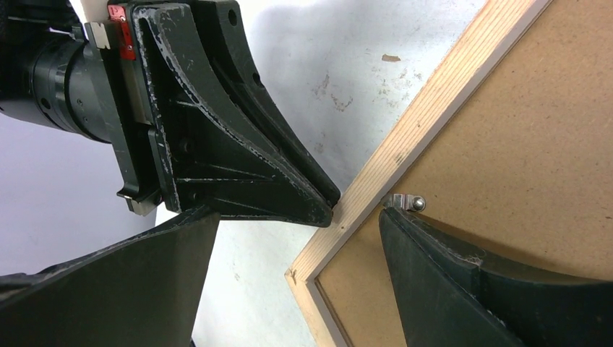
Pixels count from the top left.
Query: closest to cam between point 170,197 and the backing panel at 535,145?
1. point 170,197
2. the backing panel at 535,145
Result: 2.
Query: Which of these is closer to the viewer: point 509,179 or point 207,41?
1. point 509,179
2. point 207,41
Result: 1.
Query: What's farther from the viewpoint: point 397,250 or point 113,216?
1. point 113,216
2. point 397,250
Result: 1.
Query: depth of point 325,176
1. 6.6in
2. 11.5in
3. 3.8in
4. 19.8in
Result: 1.
